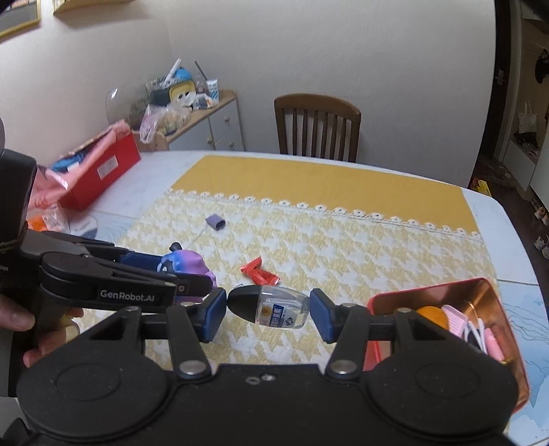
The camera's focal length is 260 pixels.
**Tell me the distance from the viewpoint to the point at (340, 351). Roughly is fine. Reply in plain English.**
The depth of the point at (340, 351) is 0.06 metres.

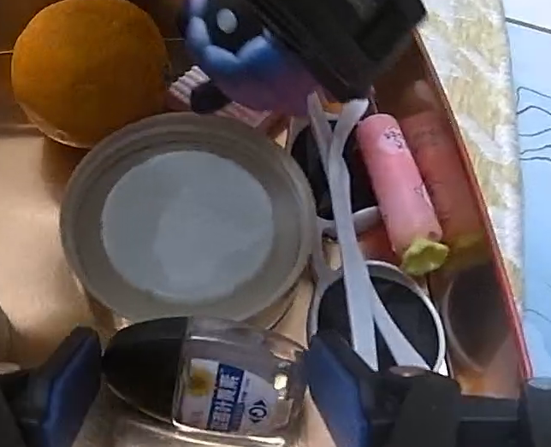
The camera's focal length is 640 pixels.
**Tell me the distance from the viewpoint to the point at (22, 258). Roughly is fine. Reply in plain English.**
The depth of the point at (22, 258) is 0.20 metres.

